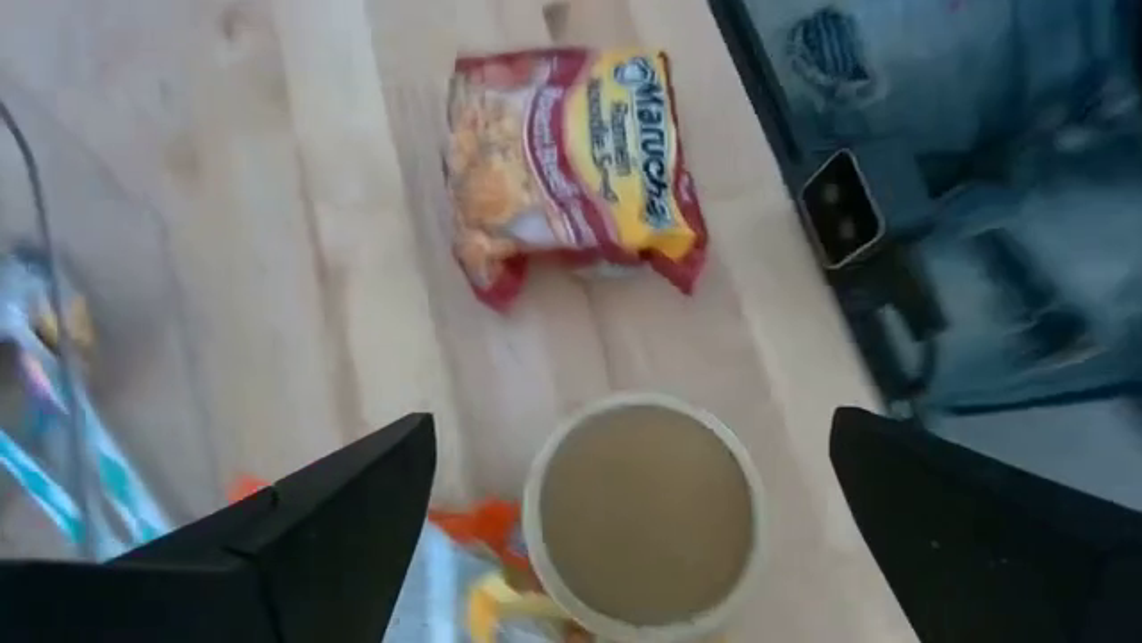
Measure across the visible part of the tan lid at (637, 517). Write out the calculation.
Physical size: about 5.4 cm
Edge pixels: (521, 517), (764, 517)
Apparent size = 764 - 521 = 243 px
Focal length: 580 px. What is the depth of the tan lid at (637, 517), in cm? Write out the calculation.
Distance from the camera = focal length * physical size / apparent size = 580 * 5.4 / 243 = 12.9 cm
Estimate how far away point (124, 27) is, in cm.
29.6
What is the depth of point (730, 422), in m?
0.25
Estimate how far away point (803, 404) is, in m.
0.25
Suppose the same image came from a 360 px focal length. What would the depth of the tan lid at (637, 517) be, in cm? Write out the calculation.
Distance from the camera = focal length * physical size / apparent size = 360 * 5.4 / 243 = 8.0 cm
